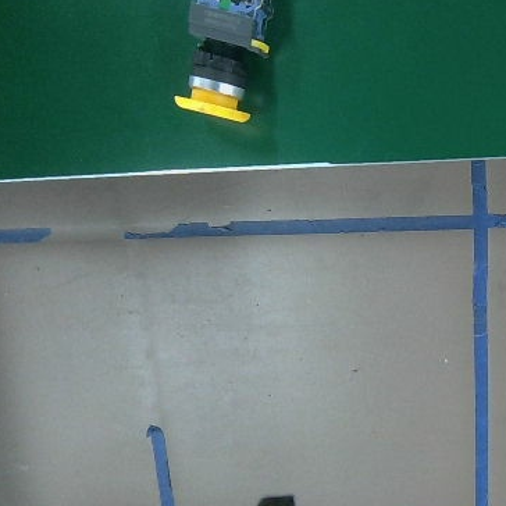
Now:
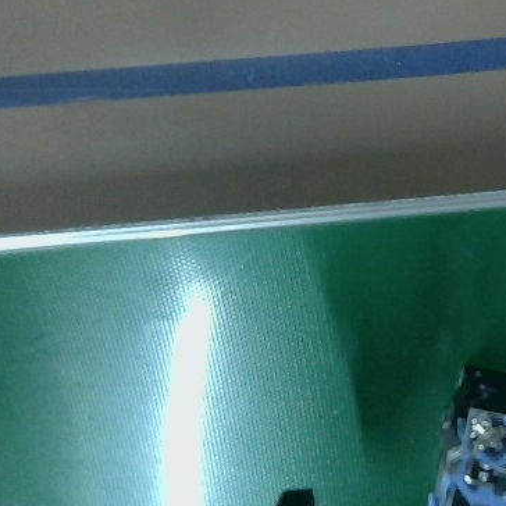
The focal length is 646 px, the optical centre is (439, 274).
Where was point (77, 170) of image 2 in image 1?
out of view
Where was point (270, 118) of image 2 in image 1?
out of view
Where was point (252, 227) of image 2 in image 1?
out of view
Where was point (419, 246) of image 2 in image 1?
out of view
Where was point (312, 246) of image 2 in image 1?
out of view
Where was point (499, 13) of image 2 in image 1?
out of view
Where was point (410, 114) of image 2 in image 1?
out of view
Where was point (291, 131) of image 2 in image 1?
out of view
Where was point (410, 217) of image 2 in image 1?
out of view
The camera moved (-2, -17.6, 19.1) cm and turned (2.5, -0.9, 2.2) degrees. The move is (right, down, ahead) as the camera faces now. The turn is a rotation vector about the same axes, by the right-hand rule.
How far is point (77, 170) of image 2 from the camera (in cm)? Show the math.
In image 1: out of view, so can't triangulate
Depth ≈ 21.8 cm
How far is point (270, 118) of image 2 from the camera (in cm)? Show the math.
In image 1: out of view, so can't triangulate
Depth ≈ 21.5 cm
